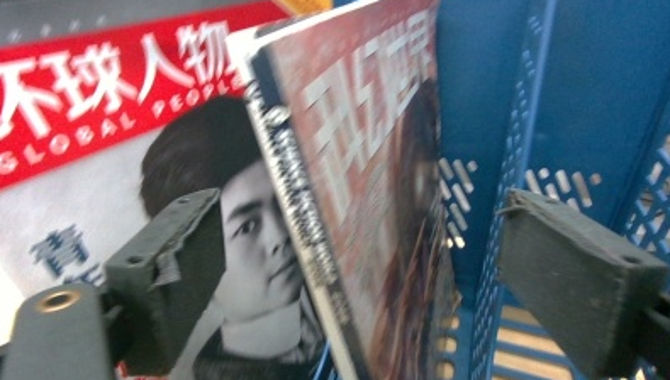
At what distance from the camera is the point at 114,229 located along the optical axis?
0.17 meters

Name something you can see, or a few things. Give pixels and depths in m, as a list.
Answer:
- brown-red magazine (370,192): 0.136 m
- red-banner magazine (99,90): 0.161 m

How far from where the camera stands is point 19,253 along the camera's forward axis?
14.2cm

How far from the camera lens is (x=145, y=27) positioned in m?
0.17

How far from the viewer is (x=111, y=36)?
163mm

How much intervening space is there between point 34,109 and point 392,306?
16.7 centimetres

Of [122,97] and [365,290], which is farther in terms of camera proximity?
[122,97]

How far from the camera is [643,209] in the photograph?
229 mm

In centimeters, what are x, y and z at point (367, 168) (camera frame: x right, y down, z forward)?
(1.2, -0.8, 13.5)

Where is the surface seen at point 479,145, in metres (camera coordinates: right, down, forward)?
(0.107, -0.033, 0.273)

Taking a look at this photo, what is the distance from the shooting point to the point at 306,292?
0.27m

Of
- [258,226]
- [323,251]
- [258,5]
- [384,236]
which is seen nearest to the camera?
[323,251]

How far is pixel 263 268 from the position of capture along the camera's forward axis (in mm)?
238

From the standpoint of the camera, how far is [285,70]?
0.08 metres

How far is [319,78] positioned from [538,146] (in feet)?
0.72

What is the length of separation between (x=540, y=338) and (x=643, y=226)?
0.12m

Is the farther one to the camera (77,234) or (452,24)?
(452,24)

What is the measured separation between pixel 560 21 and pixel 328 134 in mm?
198
